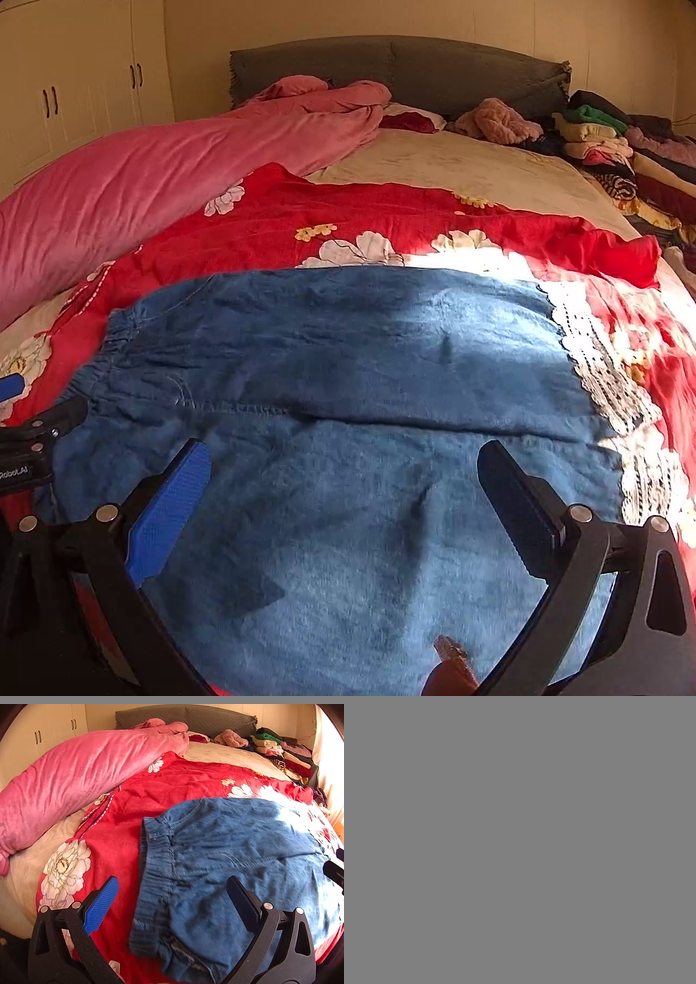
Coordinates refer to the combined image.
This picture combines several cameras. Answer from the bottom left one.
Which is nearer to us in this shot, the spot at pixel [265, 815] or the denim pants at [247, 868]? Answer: I'd say the denim pants at [247, 868].
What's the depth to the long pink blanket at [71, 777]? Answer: 228 mm.
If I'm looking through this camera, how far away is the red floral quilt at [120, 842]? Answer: 213 mm from the camera.
